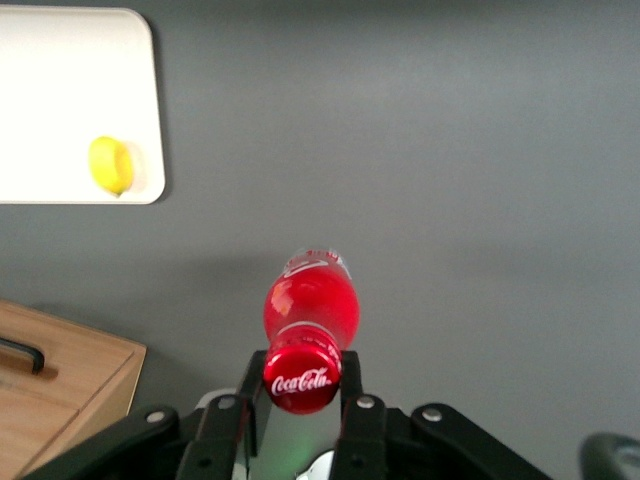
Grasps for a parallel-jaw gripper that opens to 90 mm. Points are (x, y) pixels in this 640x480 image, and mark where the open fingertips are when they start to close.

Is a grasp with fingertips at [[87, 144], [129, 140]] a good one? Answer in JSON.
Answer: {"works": true}

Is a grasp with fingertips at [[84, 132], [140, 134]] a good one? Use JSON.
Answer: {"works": false, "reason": "slips"}

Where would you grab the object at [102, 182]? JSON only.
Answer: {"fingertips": [[85, 165], [140, 169]]}

